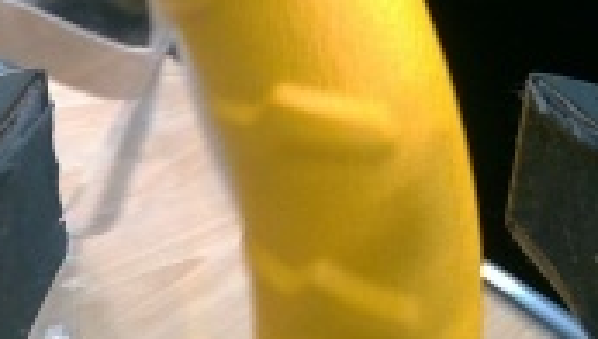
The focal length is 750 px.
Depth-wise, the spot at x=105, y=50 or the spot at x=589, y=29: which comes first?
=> The spot at x=105, y=50.
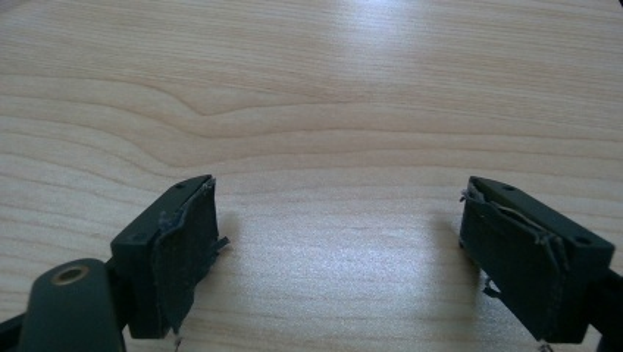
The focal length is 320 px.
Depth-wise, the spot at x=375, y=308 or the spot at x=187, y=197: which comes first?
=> The spot at x=187, y=197.
